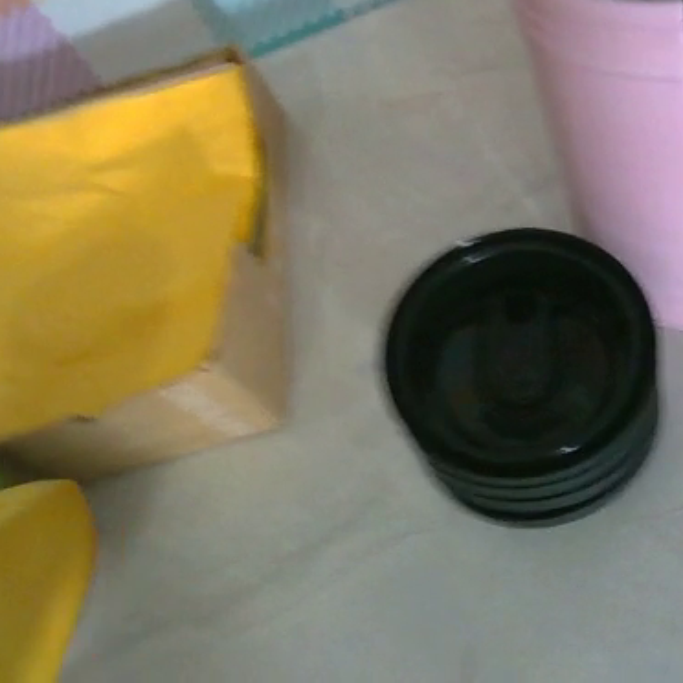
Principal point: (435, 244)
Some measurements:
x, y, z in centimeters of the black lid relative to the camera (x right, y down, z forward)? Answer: (3.0, 4.5, 24.6)
